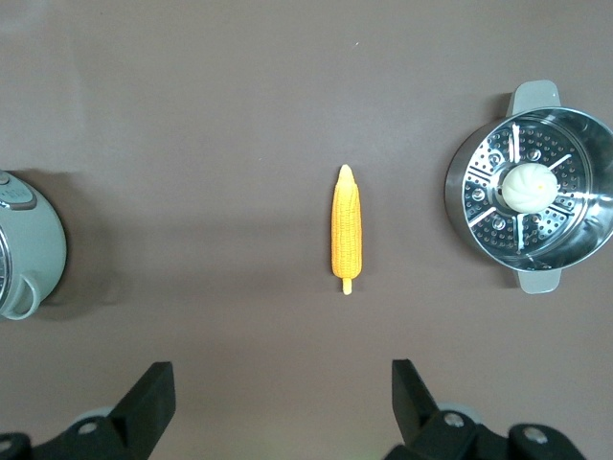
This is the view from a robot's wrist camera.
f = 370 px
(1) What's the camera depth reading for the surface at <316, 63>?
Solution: Roughly 58.0 cm.
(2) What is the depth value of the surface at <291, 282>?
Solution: Roughly 64.0 cm.
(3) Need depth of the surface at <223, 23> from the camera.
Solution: Roughly 57.6 cm.
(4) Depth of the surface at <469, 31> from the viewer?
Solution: Roughly 56.3 cm.
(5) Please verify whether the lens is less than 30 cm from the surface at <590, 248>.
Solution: Nope.
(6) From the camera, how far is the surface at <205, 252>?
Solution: Roughly 63.7 cm.
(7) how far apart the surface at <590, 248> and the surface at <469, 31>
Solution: Roughly 37.5 cm.
